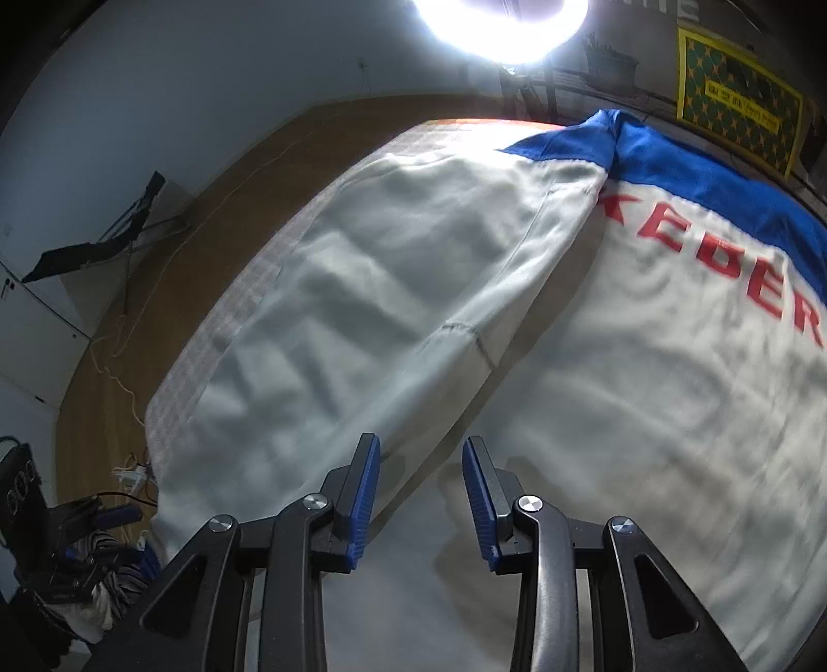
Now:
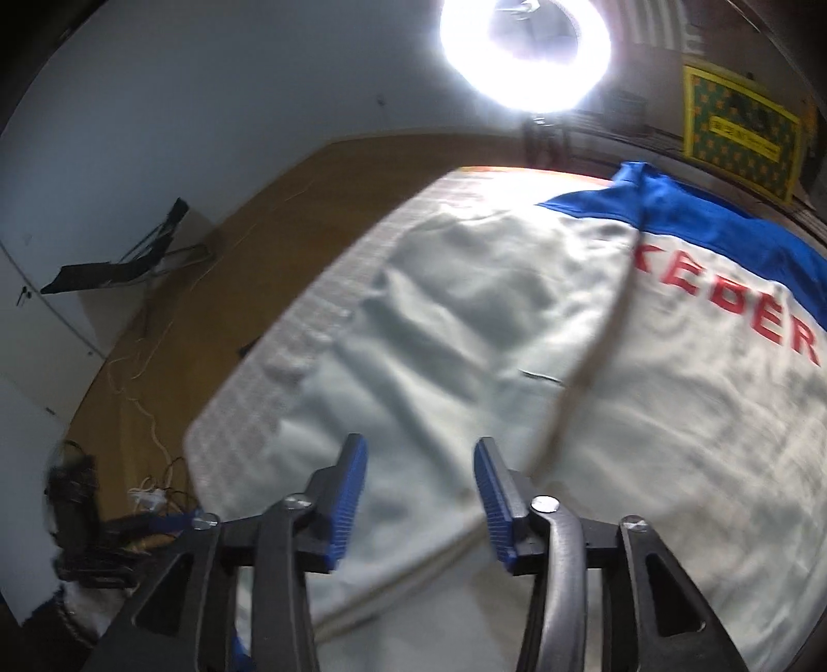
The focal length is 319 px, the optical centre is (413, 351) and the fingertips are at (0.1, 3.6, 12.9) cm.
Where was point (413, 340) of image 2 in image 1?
[332, 296]
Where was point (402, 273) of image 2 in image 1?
[334, 226]
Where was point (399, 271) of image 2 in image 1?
[331, 224]
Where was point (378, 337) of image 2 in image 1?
[299, 294]
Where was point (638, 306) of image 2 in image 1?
[607, 260]
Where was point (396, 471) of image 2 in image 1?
[304, 438]
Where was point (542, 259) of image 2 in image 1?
[490, 204]
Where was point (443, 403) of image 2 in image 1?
[358, 365]
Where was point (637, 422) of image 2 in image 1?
[596, 401]
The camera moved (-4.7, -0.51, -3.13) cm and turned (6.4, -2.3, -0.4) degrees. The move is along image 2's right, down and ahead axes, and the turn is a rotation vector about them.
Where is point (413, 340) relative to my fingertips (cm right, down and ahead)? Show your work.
In image 1: (332, 296)
Lens distortion: small
Without the rotation = (332, 296) rotated by (-6.4, 2.3, 0.4) degrees = (347, 332)
Disparity in x = 347 − 413 = -66 px
Pixels from centre = 347 − 413 = -66 px
Depth = (focal length × move right − pixels from centre × move ahead) ÷ disparity = (319 × (-4.7) − (-66) × (-3.13)) ÷ (-66) = (-1499.3 − 206.58) ÷ (-66) = -1705.88 ÷ (-66) = 25.8 cm
Right of the camera = (x − centre x) × depth ÷ focal length = (413 − 413) × 25.8 ÷ 319 = 0.0 cm
Down from the camera = (y − centre y) × depth ÷ focal length = (340 − 351) × 25.8 ÷ 319 = -0.9 cm
Offset = (right, down, depth) − fingertips = (0.0, -0.9, 25.8) − (0.1, 3.6, 12.9) = (-0.1, -4.5, 12.9) cm
Is that point where the fingertips would close? no
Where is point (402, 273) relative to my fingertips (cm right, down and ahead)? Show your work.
In image 1: (334, 226)
Lens distortion: too large to triangulate
Depth by eye ≈ 29.4 cm
Right of the camera ≈ -1.0 cm
Down from the camera ≈ -7.4 cm
Offset = (right, down, depth) − fingertips = (-1.0, -7.4, 29.4) − (0.1, 3.6, 12.9) = (-1.1, -11.0, 16.5) cm
Is that point where the fingertips would close? no
